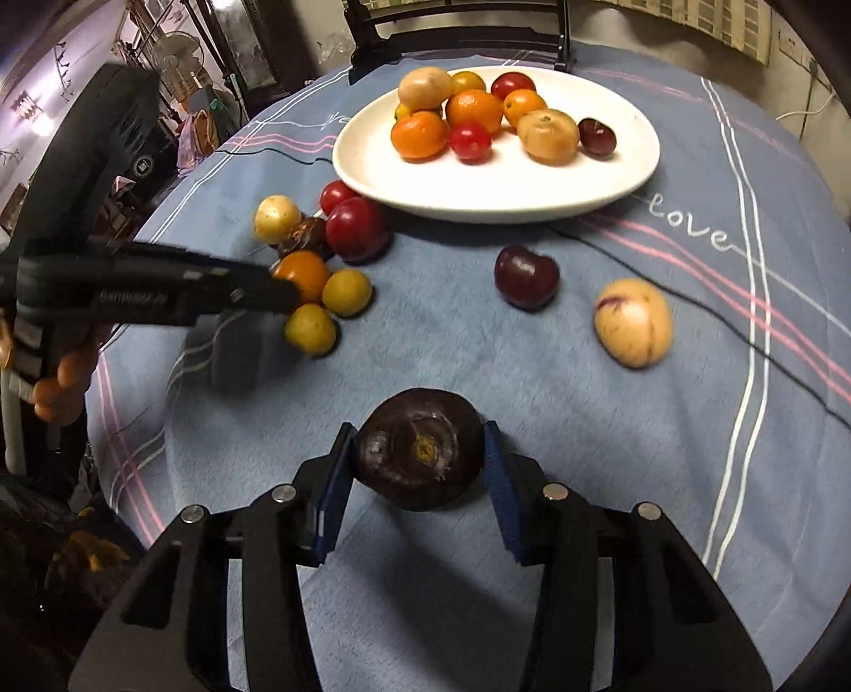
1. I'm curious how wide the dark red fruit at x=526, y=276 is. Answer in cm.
It's about 3.2 cm across.
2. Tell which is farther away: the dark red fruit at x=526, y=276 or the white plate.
That's the white plate.
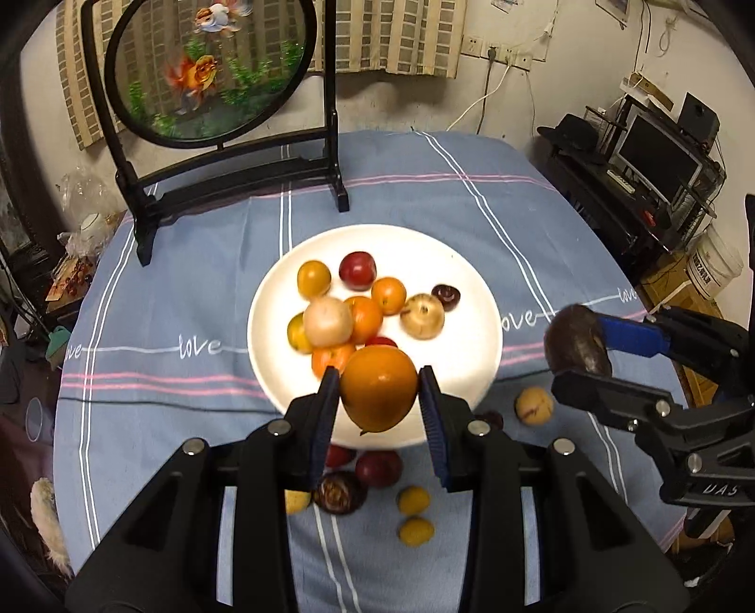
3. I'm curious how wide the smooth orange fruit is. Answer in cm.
It's about 3.3 cm across.
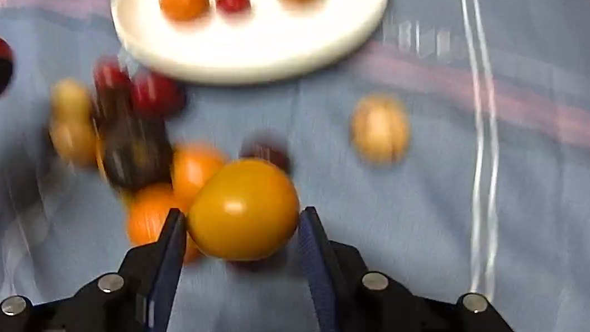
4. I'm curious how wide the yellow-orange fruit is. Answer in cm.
It's about 3.6 cm across.
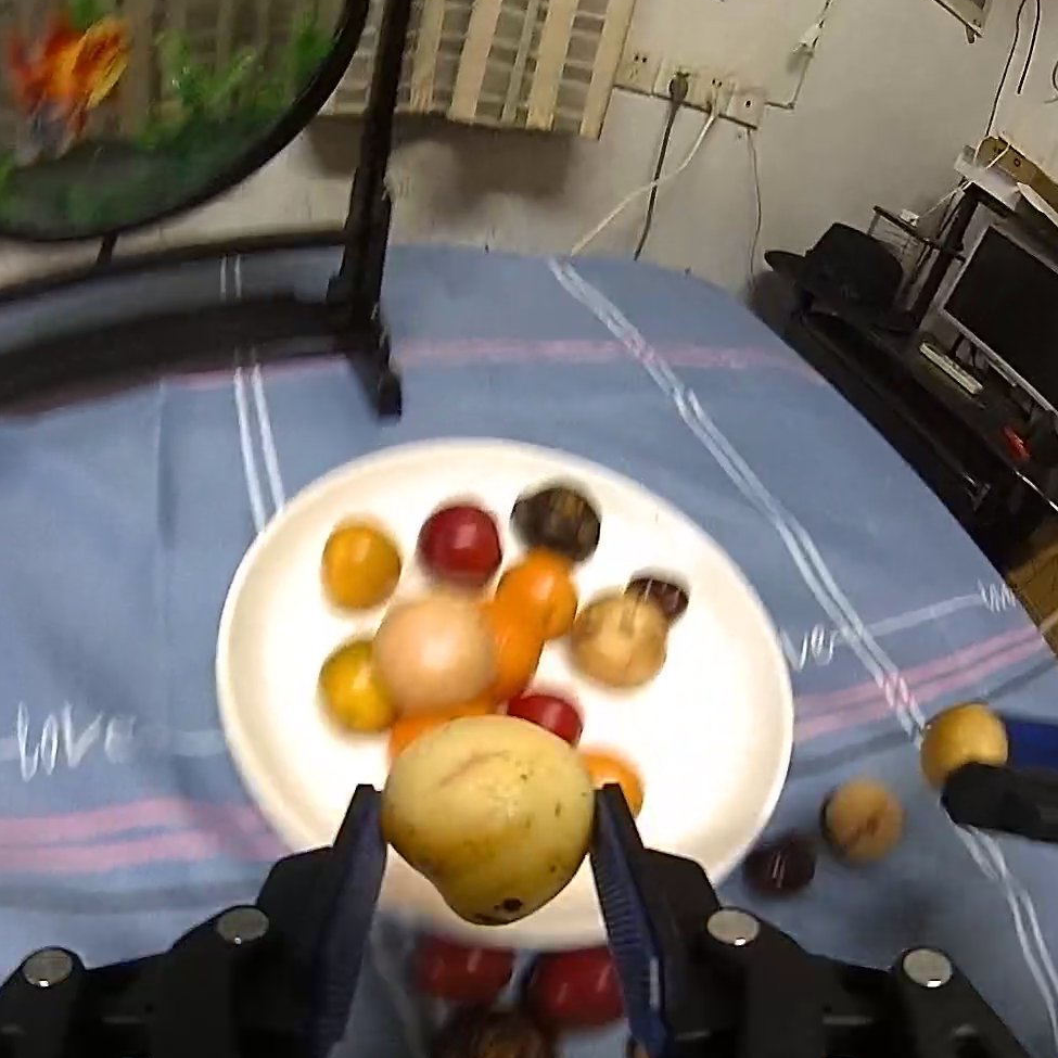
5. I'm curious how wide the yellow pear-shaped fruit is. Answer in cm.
It's about 3.6 cm across.
